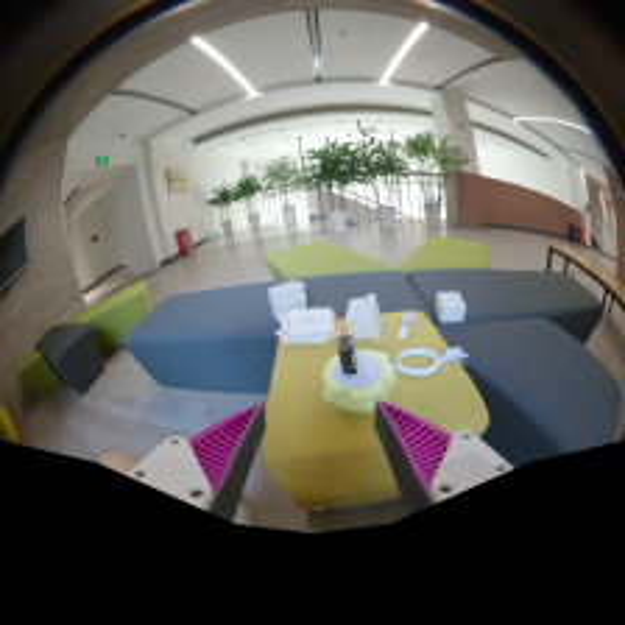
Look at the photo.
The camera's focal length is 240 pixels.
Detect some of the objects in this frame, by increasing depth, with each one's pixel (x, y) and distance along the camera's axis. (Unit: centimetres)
1. wooden table: [325, 456]; 33.3 cm
2. white coiled cable: [453, 355]; 45.2 cm
3. white box: [364, 316]; 55.2 cm
4. white tissue pack: [316, 325]; 60.4 cm
5. white box: [450, 305]; 64.2 cm
6. white tissue pack: [283, 297]; 77.9 cm
7. green ottoman: [439, 252]; 128.3 cm
8. green ottoman: [115, 316]; 139.0 cm
9. green ottoman: [319, 258]; 141.3 cm
10. potted plant: [380, 160]; 323.0 cm
11. potted plant: [436, 160]; 326.2 cm
12. potted plant: [333, 166]; 332.9 cm
13. potted plant: [283, 177]; 523.9 cm
14. potted plant: [246, 188]; 537.4 cm
15. potted plant: [221, 199]; 551.9 cm

